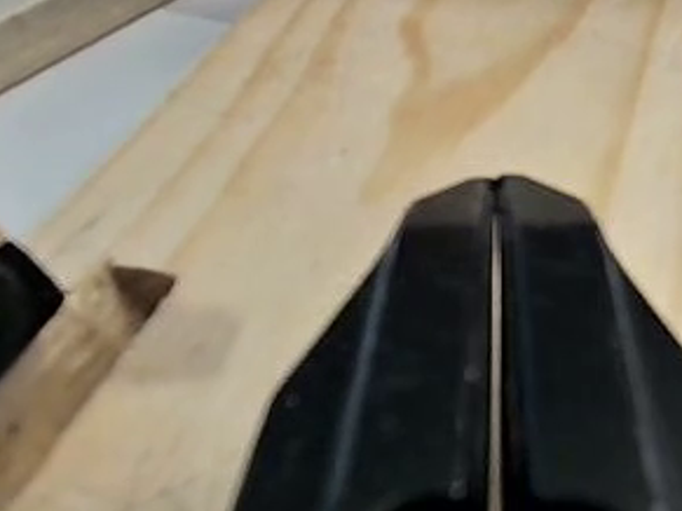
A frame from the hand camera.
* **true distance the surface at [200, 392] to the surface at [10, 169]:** 10.1cm
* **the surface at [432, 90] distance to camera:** 14.8cm
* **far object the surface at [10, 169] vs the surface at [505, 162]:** the surface at [10, 169]
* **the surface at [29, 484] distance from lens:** 10.1cm
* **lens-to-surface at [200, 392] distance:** 10.7cm
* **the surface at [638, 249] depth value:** 10.8cm
